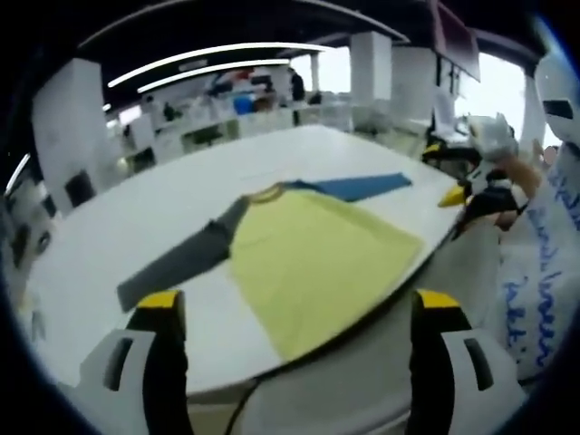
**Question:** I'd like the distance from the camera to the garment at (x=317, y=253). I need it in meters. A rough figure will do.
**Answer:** Around 0.38 meters

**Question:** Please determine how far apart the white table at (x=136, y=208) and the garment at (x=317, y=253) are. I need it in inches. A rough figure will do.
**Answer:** Around 28 inches

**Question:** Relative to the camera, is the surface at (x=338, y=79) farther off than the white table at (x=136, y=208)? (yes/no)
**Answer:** Yes

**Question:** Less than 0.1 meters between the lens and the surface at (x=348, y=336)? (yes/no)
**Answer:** No

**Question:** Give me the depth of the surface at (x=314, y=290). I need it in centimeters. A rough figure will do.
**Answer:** Around 31 centimeters

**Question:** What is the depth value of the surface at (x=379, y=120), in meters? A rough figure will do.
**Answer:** Around 3.13 meters

